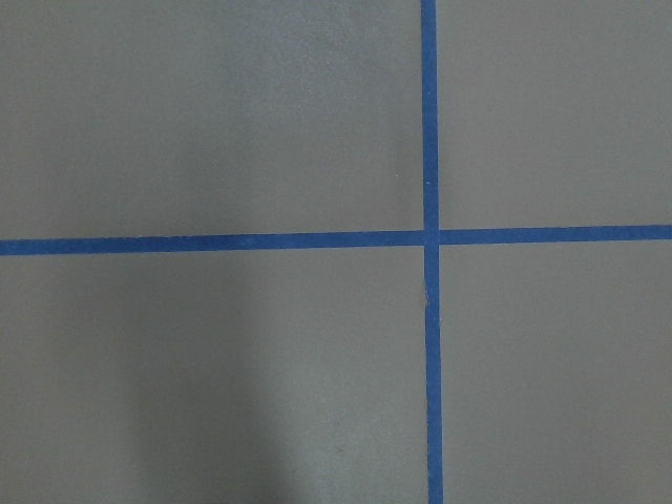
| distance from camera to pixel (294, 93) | 331 millimeters |
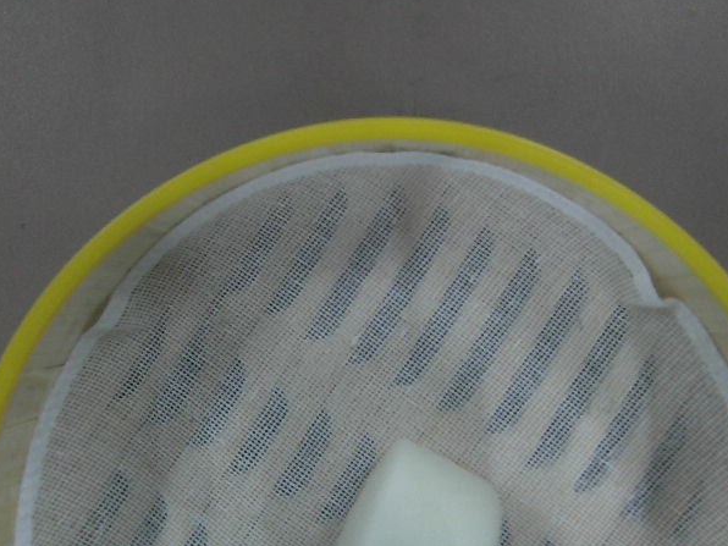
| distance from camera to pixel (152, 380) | 179 millimeters |
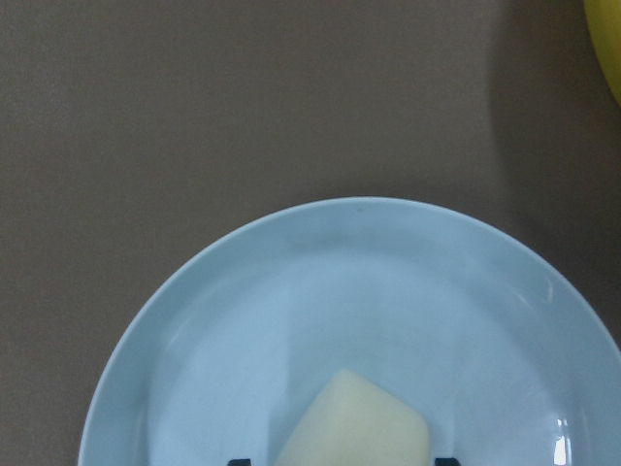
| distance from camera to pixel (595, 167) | 176 millimeters |
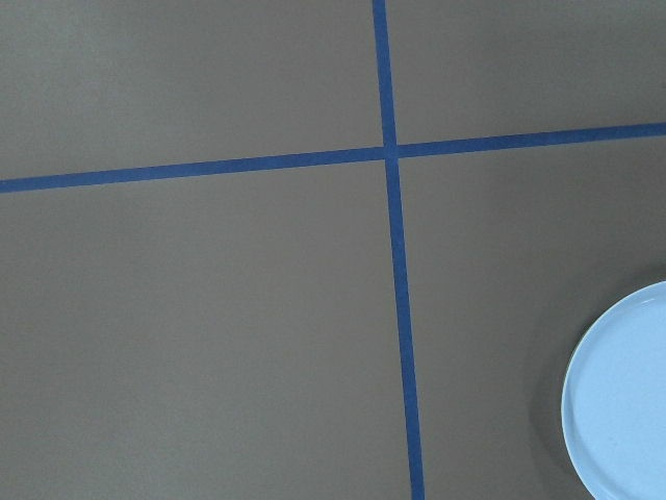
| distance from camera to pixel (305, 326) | 368 millimeters |
